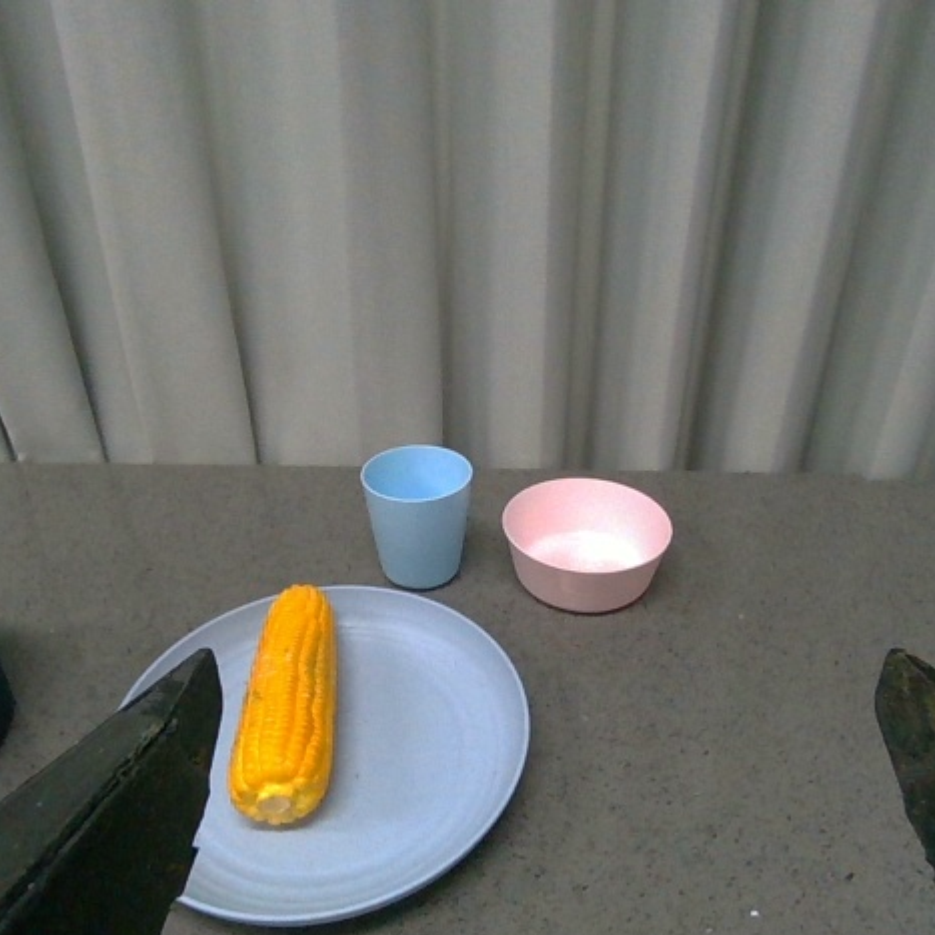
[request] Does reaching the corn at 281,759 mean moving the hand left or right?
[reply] My answer: left.
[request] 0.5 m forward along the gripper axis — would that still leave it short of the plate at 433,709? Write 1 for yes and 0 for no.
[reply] 0
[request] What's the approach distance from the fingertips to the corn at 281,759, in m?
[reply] That'd be 0.19 m.
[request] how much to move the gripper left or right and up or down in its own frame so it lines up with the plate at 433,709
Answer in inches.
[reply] Move 1 in left and 11 in down.
